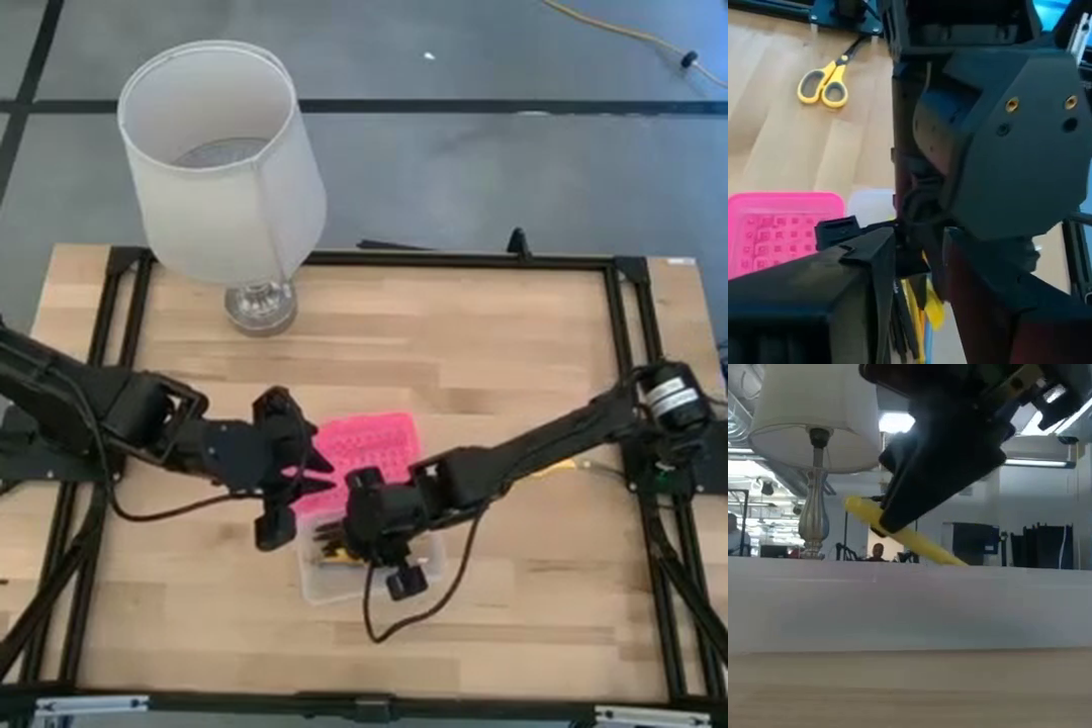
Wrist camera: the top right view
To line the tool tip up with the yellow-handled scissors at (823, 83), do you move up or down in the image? Up
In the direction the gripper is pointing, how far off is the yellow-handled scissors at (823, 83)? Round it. ~43 centimeters
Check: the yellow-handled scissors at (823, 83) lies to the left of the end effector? Yes
